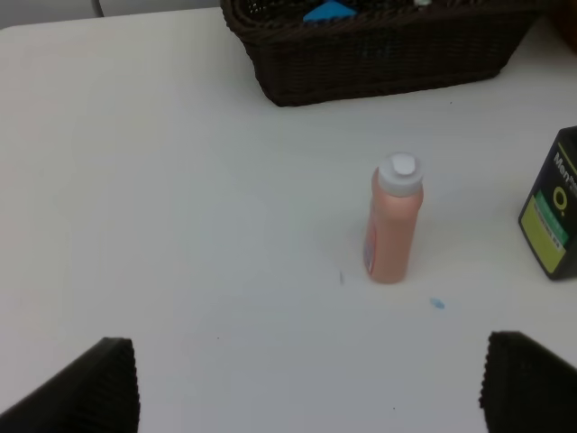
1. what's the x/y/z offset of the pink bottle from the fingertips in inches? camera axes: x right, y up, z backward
(2.4, 2.2, -8.6)
